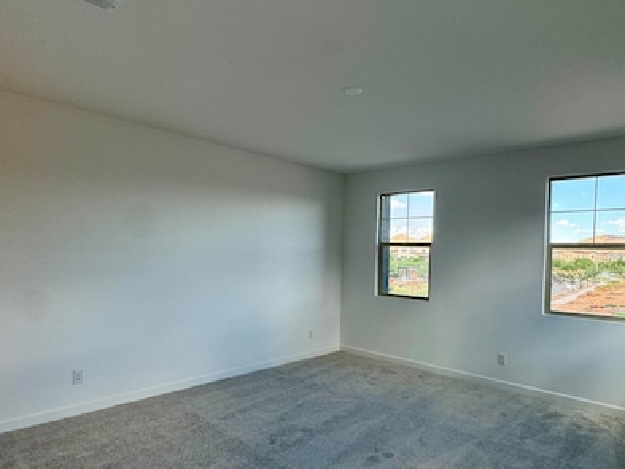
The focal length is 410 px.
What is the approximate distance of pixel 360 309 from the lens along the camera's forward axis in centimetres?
552

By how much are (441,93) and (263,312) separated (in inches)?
122

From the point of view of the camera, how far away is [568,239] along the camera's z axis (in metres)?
3.80

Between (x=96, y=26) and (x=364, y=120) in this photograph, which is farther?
(x=364, y=120)

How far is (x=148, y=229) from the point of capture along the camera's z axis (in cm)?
394

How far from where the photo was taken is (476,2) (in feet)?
6.05

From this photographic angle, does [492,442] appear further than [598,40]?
Yes

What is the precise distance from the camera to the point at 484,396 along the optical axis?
3826 millimetres

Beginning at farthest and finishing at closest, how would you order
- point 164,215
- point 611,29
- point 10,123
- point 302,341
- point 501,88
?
point 302,341 → point 164,215 → point 10,123 → point 501,88 → point 611,29

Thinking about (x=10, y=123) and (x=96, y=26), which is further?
(x=10, y=123)

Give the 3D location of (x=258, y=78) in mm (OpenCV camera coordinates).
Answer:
(-333, -993, 2781)

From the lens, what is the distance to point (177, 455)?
2722 millimetres

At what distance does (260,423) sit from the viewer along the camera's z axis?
322 centimetres

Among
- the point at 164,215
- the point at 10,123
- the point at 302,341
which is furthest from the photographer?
the point at 302,341

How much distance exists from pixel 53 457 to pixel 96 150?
237 centimetres

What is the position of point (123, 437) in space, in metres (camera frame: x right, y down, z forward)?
(-1.37, 1.50, 2.99)

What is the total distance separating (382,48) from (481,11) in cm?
55

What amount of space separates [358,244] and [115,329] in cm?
314

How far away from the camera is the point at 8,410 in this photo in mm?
3143

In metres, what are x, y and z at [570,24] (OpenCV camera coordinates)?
(1.24, -0.99, 1.96)

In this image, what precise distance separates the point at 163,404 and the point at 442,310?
308cm

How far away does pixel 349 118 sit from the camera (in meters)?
3.48

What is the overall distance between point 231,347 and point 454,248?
2.73 meters
